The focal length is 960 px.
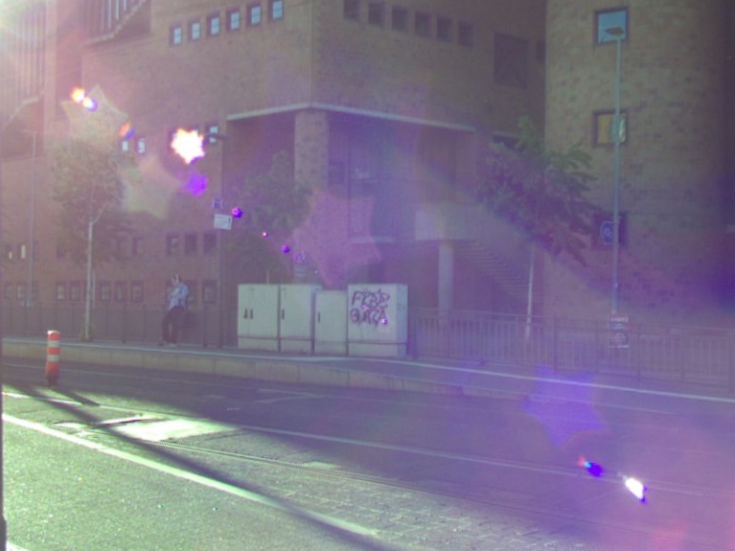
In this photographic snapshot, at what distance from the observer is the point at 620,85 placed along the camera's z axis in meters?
31.6

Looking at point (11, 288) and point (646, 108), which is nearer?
point (646, 108)

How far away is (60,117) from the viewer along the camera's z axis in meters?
46.7

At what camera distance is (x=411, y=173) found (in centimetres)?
4370

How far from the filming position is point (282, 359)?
18613 mm

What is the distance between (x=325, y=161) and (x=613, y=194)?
11.0 m

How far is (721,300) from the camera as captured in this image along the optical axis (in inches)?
1285

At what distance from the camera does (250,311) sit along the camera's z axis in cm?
1984

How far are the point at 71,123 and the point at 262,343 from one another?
29.6 metres

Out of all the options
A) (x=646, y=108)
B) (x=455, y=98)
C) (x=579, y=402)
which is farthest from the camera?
(x=455, y=98)

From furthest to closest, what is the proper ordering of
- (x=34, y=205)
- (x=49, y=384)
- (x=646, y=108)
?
(x=34, y=205)
(x=646, y=108)
(x=49, y=384)

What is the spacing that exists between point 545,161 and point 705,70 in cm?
827

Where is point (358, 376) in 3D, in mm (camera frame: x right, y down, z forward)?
(-153, 1527, 14898)

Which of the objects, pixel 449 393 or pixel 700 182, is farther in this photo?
pixel 700 182

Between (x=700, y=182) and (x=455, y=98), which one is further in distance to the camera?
(x=455, y=98)

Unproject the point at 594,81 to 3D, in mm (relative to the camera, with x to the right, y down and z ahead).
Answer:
(7495, -6257, 32057)

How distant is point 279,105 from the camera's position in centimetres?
3660

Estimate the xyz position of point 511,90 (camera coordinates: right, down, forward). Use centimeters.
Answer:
(630, -795, 4251)

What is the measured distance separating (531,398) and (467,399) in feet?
2.95

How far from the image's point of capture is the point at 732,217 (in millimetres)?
36084

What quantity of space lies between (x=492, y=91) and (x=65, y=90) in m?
21.1

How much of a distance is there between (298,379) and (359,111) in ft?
76.0

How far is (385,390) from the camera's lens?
1448 cm
